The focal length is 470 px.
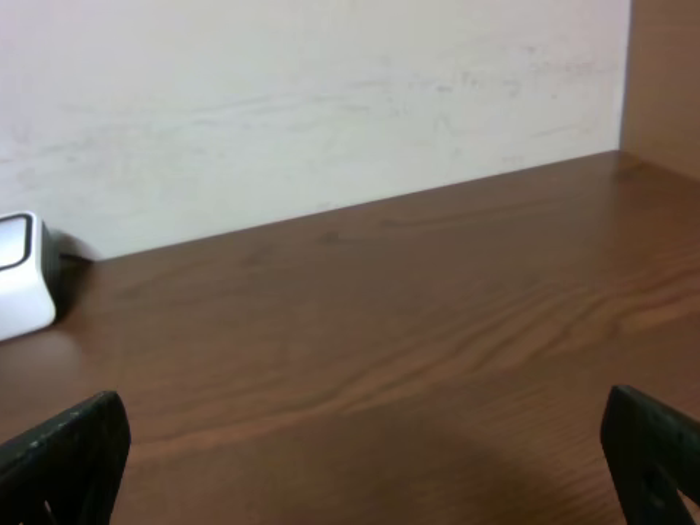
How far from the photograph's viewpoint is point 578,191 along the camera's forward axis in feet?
1.854

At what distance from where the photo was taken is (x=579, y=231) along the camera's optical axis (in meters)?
0.485

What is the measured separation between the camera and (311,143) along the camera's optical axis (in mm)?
574

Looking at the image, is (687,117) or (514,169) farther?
(514,169)

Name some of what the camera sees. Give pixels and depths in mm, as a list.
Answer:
- wall [261, 86]: 535 mm

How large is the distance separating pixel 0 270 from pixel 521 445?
0.473m

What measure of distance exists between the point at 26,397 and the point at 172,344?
0.118m

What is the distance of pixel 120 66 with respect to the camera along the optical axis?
1.632ft

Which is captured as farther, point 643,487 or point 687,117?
point 687,117

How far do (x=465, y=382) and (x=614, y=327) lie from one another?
12.7cm

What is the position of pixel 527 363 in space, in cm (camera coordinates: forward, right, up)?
(33.3, 12.6, -7.2)

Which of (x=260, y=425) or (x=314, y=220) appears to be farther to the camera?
(x=314, y=220)

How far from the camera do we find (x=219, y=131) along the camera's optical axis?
1.795ft

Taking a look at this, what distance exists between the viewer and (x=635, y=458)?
0.085 meters

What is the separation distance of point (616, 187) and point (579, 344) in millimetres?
308

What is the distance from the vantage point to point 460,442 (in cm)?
28.6

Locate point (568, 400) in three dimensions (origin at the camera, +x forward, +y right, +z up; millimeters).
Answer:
(301, 140, -89)

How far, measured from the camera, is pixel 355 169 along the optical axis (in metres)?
0.601
